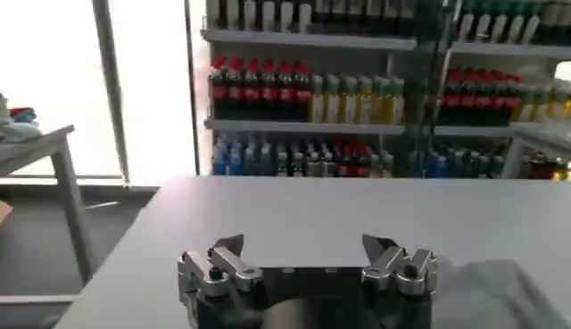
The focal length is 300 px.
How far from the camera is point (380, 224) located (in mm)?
429

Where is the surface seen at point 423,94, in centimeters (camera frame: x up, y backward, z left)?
(30.0, -119.1, -55.6)

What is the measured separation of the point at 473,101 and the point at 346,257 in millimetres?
1297

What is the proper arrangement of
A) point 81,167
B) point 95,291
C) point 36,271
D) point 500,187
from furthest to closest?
point 81,167 → point 36,271 → point 500,187 → point 95,291

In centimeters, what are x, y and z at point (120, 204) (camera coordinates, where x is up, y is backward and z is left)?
(-24.8, -201.7, 114.0)

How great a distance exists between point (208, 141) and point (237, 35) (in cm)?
80.4

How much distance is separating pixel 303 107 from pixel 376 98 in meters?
0.321

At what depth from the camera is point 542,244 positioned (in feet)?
1.319

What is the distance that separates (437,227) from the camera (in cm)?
43.1

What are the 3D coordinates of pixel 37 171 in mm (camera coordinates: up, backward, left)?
(-21, -2022, 1727)

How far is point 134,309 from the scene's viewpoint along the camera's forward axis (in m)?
0.273

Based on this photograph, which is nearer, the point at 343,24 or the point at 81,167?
the point at 343,24

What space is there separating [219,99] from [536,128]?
125.4 centimetres

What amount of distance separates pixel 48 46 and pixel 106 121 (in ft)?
1.640

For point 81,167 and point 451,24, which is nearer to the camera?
point 451,24

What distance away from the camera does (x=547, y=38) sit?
129.3 cm

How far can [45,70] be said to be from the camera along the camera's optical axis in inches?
68.97

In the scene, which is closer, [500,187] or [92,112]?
[500,187]

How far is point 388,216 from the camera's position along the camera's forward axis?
1.482 feet

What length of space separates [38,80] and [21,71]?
0.091 meters

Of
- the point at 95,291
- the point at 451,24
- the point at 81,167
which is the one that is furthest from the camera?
the point at 81,167

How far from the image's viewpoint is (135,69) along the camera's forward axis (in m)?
1.778

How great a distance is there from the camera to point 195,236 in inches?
15.10
